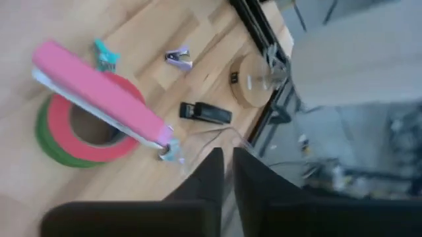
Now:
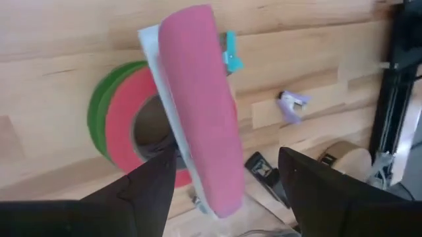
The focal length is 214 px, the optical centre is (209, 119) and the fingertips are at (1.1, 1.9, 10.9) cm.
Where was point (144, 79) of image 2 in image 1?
[59, 99]
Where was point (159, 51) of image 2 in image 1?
[50, 78]
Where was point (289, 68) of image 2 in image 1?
[159, 35]
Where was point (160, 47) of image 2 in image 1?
[48, 77]
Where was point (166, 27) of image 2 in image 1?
[41, 65]
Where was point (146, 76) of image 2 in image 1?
[59, 98]
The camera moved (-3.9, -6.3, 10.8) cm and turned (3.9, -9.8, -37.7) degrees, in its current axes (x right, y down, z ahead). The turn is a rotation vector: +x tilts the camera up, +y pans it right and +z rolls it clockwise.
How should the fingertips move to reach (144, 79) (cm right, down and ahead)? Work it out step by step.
Match in image 1: (59, 99)
Lens distortion: small
Without the rotation = (59, 99) rotated by (-3.9, 9.8, 37.7) degrees = (141, 46)
Shift in y = 46 - 79 = -33 px
Pixels from centre = 46 - 119 = -73 px
Depth = (focal length * move down - pixels from centre * move ahead) / shift = (214 * (-6.3) - (-73) * 10.8) / (-33) = (-1348.2 - (-788.4)) / (-33) = -559.8 / (-33) = 17.0 cm
Right of the camera = (x - centre x) * depth / focal length = (144 - 209) * 17.0 / 214 = -5.2 cm
Down from the camera = (y - centre y) * depth / focal length = (79 - 119) * 17.0 / 214 = -3.2 cm
Offset = (right, down, depth) - fingertips = (-5.2, -3.2, 17.0) - (1.1, 1.9, 10.9) = (-6.3, -5.1, 6.1) cm
Between the fingers? no
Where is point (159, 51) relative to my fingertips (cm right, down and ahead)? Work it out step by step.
Match in image 1: (50, 78)
Lens distortion: small, but there's too little parallax to triangulate reliably
Depth by eye ~ 9.9 cm
Right of the camera = (x - centre x) * depth / focal length = (159 - 209) * 9.9 / 214 = -2.3 cm
Down from the camera = (y - centre y) * depth / focal length = (51 - 119) * 9.9 / 214 = -3.1 cm
Offset = (right, down, depth) - fingertips = (-2.3, -3.1, 9.9) - (1.1, 1.9, 10.9) = (-3.4, -5.0, -1.0) cm
Between the fingers? no
